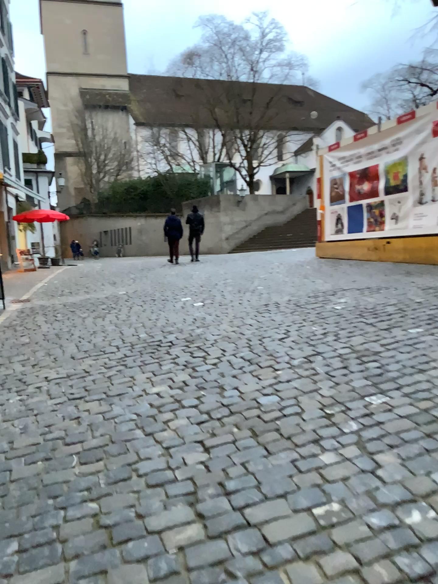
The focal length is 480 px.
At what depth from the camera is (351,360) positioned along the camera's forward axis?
3.81 m

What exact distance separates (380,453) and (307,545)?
0.77 m

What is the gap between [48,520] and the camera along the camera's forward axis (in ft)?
7.02

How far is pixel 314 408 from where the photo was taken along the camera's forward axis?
3.03 metres

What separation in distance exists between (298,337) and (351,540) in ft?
9.06

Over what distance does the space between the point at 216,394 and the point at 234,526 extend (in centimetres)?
146

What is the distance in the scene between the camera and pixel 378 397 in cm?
310

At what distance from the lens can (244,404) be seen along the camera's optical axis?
3211 millimetres

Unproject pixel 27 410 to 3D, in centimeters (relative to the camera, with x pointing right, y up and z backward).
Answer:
(-136, -89, -345)

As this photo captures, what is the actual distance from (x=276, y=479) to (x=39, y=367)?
2.94 m

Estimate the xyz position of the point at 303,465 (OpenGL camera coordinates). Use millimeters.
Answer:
(422, -890, -2389)

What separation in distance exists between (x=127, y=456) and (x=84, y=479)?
27 cm

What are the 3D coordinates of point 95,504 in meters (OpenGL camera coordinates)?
(-0.56, -1.01, -2.23)

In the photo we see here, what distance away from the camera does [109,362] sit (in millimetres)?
4418

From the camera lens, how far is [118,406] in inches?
133

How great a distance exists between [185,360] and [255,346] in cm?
67

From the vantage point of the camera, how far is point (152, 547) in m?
1.90

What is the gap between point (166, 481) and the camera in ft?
7.77
